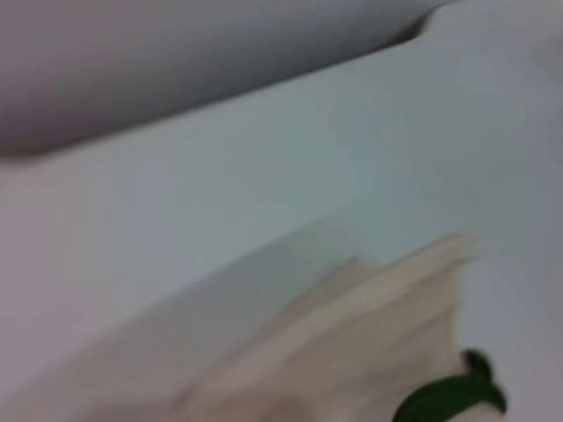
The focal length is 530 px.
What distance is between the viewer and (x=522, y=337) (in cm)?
32.5

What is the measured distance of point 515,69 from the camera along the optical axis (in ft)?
1.479

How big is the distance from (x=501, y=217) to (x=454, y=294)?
0.079 metres

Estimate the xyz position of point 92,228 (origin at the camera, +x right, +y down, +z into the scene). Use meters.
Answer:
(-0.095, 0.008, 0.280)

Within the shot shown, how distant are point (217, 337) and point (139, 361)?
0.039m

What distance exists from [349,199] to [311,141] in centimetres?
4.6

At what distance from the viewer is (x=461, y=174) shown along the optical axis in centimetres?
37.7

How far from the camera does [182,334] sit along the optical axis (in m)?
0.267

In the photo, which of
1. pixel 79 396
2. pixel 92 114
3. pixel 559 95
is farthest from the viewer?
pixel 559 95

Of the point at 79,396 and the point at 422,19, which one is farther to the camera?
the point at 422,19

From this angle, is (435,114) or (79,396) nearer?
(79,396)

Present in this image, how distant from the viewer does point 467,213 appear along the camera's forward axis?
14.24 inches

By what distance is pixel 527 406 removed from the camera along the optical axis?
0.302 meters

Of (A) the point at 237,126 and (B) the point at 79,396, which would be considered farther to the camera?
(A) the point at 237,126

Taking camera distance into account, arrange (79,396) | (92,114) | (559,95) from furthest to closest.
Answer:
(559,95) > (92,114) > (79,396)

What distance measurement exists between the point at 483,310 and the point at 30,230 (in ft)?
0.850

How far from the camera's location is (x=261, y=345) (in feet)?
0.899

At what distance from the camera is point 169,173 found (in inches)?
12.12

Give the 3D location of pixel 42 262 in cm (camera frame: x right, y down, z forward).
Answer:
(-11.4, 2.4, 26.4)

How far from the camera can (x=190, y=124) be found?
0.327 meters

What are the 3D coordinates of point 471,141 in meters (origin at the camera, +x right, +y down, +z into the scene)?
(0.144, -0.052, 0.395)

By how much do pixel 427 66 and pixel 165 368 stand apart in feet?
0.986

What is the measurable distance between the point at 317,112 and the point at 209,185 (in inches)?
3.88
